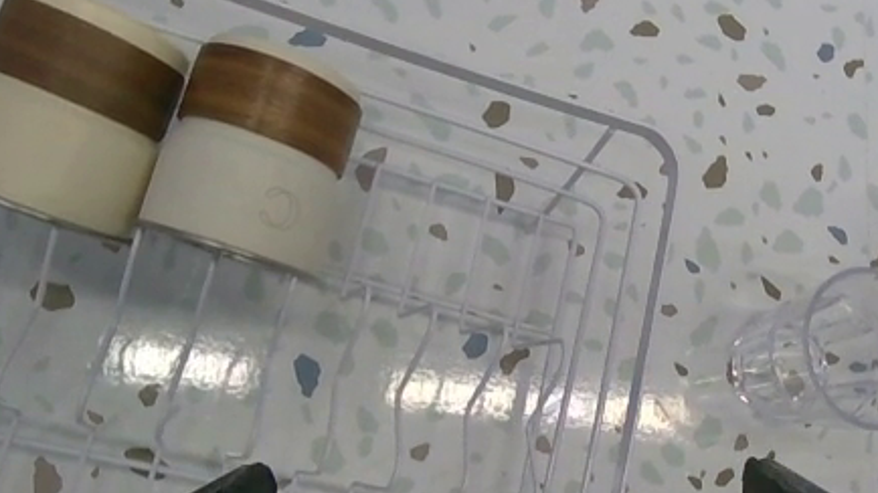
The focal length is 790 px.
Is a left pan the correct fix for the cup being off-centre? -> yes
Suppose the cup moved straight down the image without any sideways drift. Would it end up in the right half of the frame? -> no
